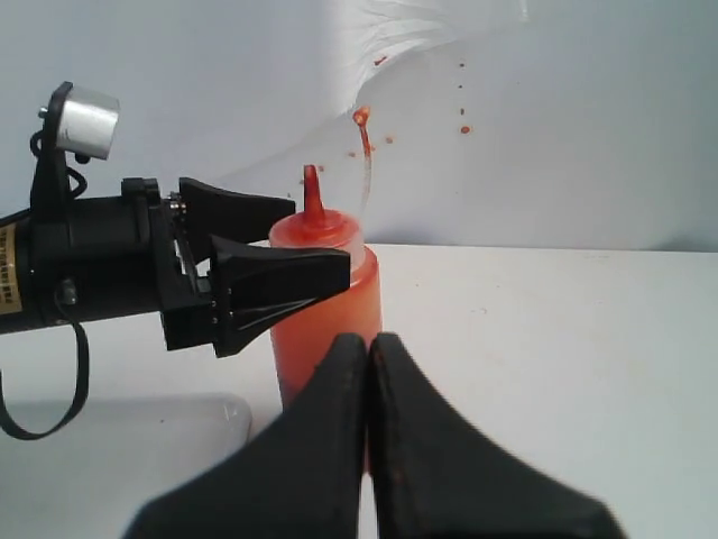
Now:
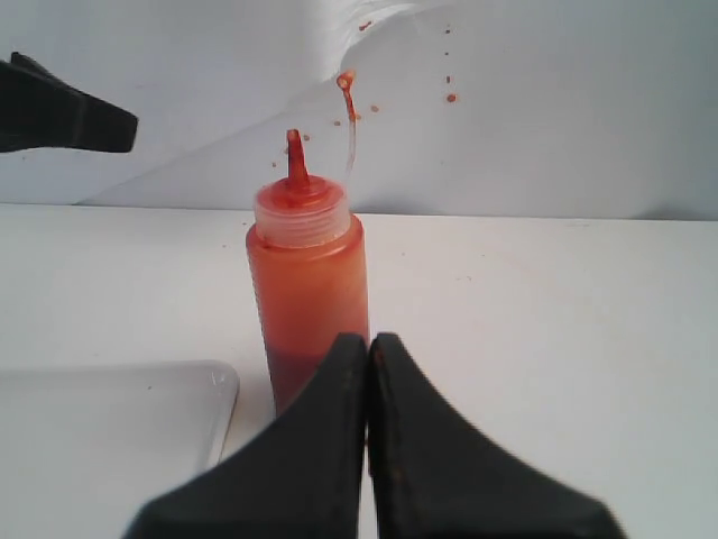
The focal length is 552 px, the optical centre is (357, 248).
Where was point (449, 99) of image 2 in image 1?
[463, 131]
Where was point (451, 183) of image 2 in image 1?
[466, 214]
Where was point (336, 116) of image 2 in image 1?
[350, 147]
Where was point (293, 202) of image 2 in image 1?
[308, 236]
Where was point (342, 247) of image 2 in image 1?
[357, 281]
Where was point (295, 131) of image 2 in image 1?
[312, 167]
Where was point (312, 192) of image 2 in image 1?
[327, 226]
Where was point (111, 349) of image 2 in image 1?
[126, 381]
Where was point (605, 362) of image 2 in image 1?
[627, 398]
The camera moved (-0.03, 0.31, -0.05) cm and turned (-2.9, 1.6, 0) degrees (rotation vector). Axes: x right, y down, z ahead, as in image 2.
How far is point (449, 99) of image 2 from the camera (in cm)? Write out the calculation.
Match in image 1: (463, 131)
Lens distortion: small
Without the rotation = (463, 131) rotated by (2.9, -1.6, 0) degrees = (448, 102)
Disparity in y = 102 − 99 = 3 px, too small to triangulate
Estimated depth ≈ 65.1 cm
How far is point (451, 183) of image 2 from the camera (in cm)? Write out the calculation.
Match in image 1: (466, 214)
Lens distortion: small
Without the rotation = (466, 214) rotated by (2.9, -1.6, 0) degrees = (451, 186)
Disparity in y = 186 − 183 = 3 px, too small to triangulate
Estimated depth ≈ 71.0 cm
